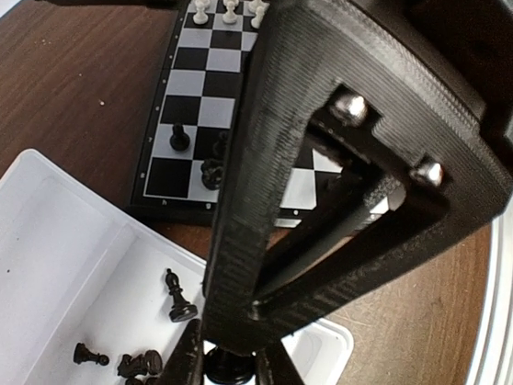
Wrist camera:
Operator: Would a 15 centimeters advance of the TCP along its approach vector fall short of the white partitioned plastic tray at x=51, y=270? Yes or no?
Robot: No
Operator: Give the lateral move that would center the gripper on the white partitioned plastic tray at x=51, y=270.
Robot: My estimate is 14 centimeters left.
Operator: Which way is the board at x=199, y=85, left or right of the gripper jaws?
Robot: From what I can see, left.
Operator: To aim the TCP right at the board at x=199, y=85, is that up or down in the image?
Robot: Should be up.
Operator: Looking down the gripper's axis, how far ahead of the tips is the board at x=199, y=85?
Robot: Roughly 21 centimeters ahead of the tips.
